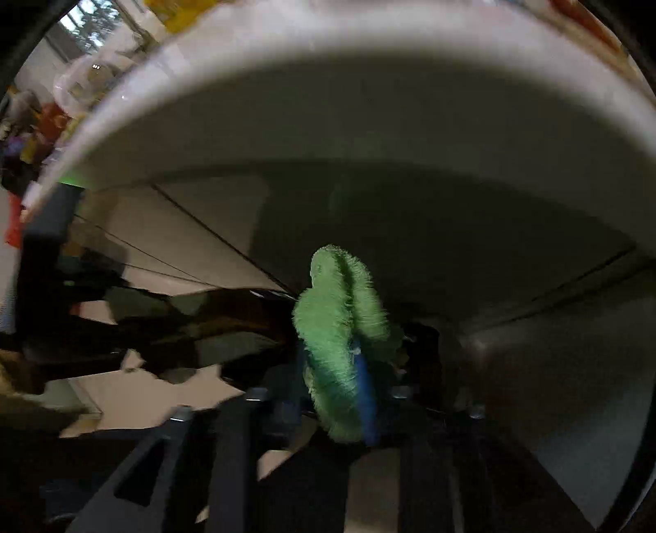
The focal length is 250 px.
Between point x=247, y=142 and point x=242, y=453, the lens is nearest to point x=242, y=453.
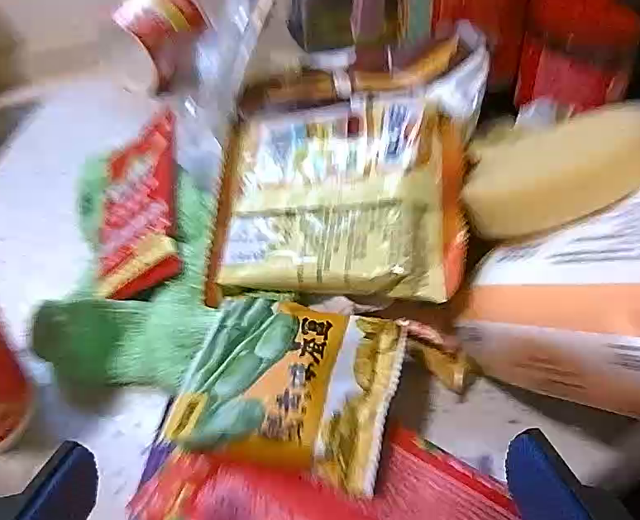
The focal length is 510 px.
Between point x=48, y=209 and point x=611, y=355, the lens is nearest to point x=611, y=355.
